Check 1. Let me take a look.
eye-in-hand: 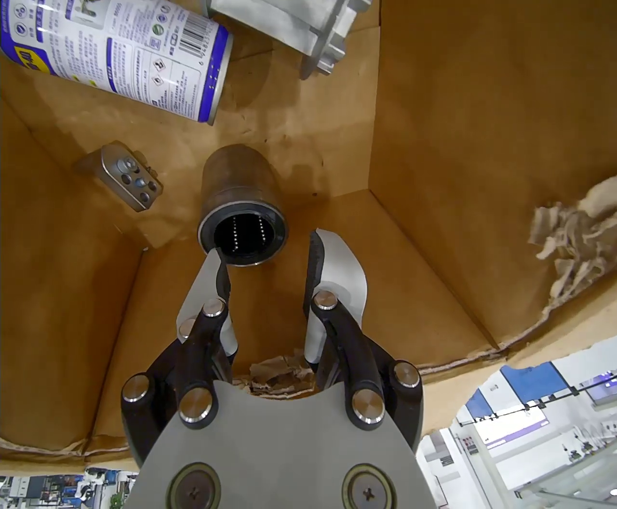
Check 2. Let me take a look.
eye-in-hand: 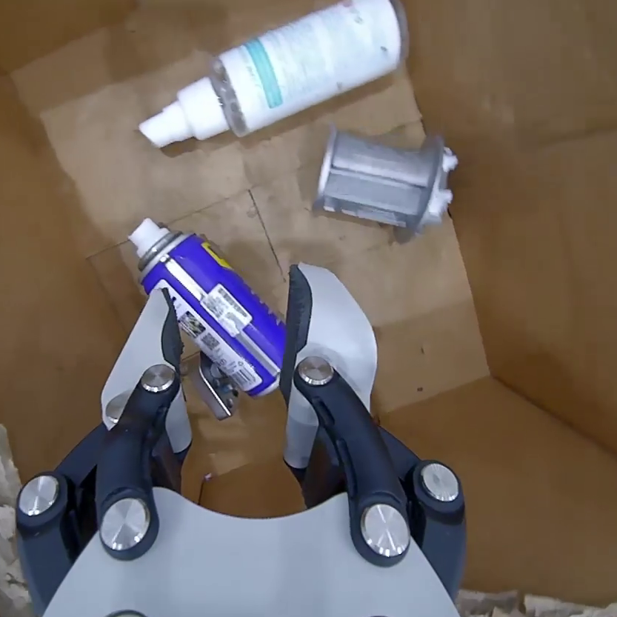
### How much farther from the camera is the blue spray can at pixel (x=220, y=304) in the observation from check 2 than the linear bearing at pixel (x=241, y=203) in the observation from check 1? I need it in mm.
60 mm

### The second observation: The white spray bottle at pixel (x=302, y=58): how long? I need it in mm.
Approximately 144 mm

